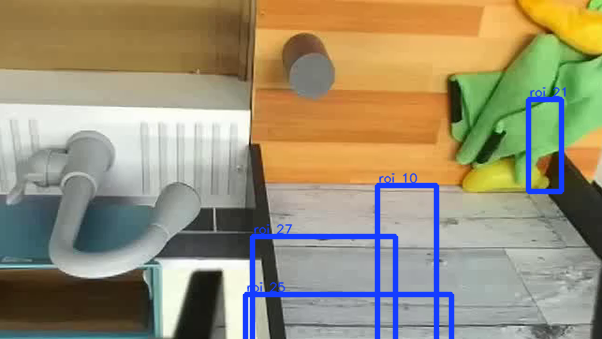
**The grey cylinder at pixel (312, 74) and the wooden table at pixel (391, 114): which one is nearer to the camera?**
grey cylinder

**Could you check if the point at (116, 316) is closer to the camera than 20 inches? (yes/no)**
no

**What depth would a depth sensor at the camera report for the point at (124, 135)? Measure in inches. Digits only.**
27.9

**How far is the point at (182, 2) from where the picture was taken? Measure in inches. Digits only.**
29.1

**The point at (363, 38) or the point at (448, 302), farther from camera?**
point at (363, 38)

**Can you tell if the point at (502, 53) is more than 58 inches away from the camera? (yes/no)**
no

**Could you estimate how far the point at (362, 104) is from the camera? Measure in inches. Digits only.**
28.2

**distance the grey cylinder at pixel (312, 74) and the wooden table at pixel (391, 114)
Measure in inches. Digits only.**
5.2

